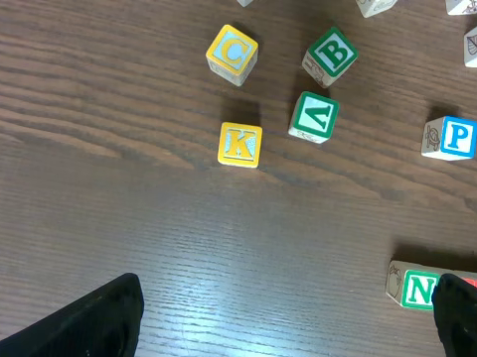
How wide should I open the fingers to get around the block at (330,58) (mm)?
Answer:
39
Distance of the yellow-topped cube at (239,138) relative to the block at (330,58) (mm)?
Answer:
93
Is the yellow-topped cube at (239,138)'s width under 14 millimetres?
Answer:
no
